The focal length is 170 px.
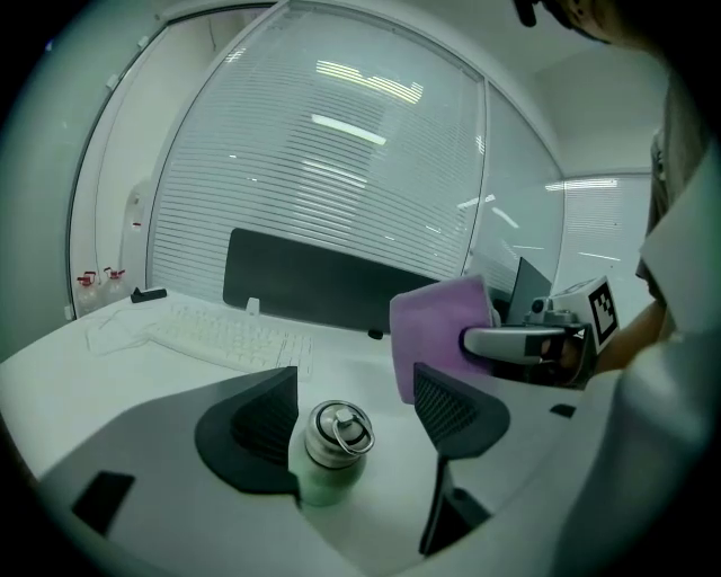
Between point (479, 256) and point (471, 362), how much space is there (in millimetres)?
744

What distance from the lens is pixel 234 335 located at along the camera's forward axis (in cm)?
31.5

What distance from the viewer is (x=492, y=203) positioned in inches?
26.01

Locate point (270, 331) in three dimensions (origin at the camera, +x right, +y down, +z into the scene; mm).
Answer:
(-215, 112, 375)

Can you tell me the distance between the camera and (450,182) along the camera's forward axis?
597mm

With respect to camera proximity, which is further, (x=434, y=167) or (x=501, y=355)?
(x=434, y=167)

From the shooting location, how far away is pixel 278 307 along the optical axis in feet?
1.654

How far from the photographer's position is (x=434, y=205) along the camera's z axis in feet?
1.973

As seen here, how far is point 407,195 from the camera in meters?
0.569

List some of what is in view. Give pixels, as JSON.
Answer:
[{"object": "ringed steel cap", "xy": [332, 452]}]

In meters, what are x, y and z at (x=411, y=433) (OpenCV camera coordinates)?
(0.090, 0.260, 0.237)

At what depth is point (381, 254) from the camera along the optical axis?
59.2 centimetres

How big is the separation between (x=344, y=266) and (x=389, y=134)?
1.727 feet

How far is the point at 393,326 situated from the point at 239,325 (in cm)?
36.7

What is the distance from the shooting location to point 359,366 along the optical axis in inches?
15.81

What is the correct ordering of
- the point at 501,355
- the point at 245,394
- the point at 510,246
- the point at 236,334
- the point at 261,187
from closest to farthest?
the point at 245,394 < the point at 501,355 < the point at 236,334 < the point at 261,187 < the point at 510,246

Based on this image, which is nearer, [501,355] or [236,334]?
[501,355]

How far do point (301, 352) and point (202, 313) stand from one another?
28.0 cm
